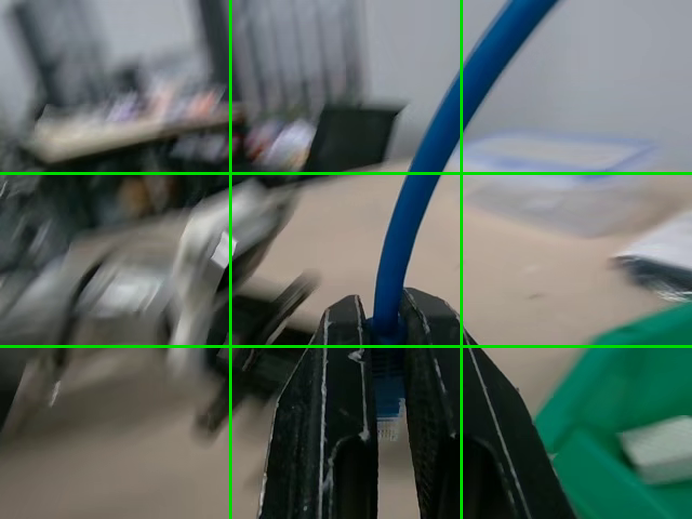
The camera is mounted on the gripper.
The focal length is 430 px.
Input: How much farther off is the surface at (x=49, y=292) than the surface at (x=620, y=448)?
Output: My estimate is 43 mm.
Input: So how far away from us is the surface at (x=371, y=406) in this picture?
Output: Maybe 61 mm.
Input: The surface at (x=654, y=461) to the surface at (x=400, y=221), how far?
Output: I'd say 202 mm.
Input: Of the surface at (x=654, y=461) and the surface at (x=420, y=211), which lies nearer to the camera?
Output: Should be the surface at (x=420, y=211).
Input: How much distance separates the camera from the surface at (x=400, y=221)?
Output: The depth is 77 mm.
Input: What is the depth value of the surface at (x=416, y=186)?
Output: It's about 74 mm away.
